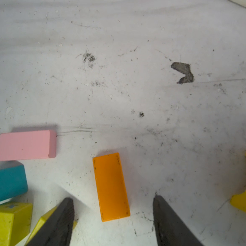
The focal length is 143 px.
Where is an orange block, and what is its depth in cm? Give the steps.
Position in the image: (111, 186)
Opposite edges: (96, 189), (124, 184)
Span in pixels = sqrt((124 - 96)**2 + (189 - 184)**2) = 28 px
Actual span ~ 2.9 cm
Distance = focal length * actual span / span in pixels = 143 * 2.9 / 28 = 14.8 cm
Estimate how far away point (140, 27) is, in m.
0.194
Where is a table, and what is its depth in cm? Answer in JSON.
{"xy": [108, 87], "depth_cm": 18.0}
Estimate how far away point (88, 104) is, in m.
0.177
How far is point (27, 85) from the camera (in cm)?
18.9
